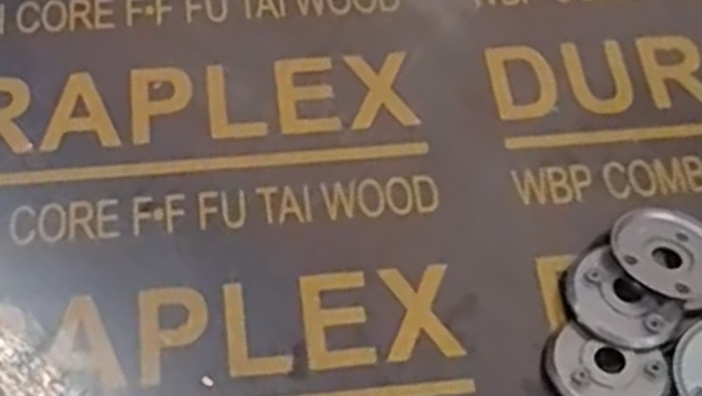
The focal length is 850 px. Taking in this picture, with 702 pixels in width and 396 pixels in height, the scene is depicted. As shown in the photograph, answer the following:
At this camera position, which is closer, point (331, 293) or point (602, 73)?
point (331, 293)

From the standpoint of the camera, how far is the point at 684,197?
369 millimetres

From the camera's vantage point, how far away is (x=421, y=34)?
38.3 cm

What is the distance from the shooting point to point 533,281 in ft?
1.14

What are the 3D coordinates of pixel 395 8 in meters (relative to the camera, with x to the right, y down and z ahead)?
(0.020, -0.087, 0.387)

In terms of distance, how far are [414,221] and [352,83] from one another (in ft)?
0.22

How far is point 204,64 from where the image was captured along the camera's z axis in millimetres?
362

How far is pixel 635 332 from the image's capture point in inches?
13.05

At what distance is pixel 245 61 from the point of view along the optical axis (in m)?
0.36

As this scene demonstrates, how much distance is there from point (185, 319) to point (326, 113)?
0.349 feet

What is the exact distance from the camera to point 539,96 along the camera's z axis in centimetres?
37.7

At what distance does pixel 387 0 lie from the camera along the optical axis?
0.39 m

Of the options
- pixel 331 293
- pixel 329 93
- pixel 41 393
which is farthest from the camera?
pixel 329 93

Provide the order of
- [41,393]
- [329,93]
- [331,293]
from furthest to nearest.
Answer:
[329,93]
[331,293]
[41,393]

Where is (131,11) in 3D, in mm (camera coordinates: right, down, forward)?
(-98, -83, 367)

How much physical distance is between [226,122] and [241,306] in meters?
0.08

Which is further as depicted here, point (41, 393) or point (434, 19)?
point (434, 19)

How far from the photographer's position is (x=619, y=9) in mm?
403

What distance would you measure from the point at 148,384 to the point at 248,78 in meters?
0.13

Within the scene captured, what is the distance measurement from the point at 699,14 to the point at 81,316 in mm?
307

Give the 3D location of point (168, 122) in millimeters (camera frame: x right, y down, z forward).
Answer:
(-77, -32, 351)

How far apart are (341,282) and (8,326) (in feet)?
0.42
